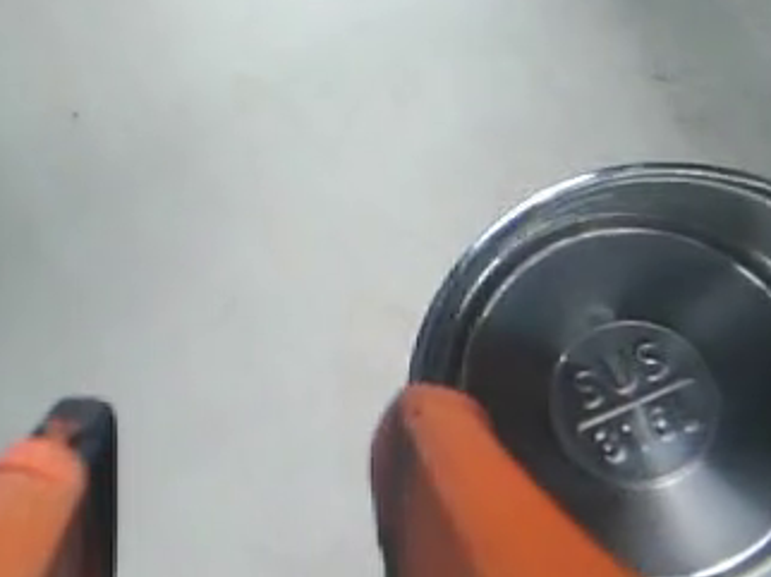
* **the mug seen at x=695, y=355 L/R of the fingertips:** right
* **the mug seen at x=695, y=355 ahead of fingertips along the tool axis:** 11.8 centimeters
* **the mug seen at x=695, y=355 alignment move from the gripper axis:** right by 9.3 centimeters / down by 5.2 centimeters
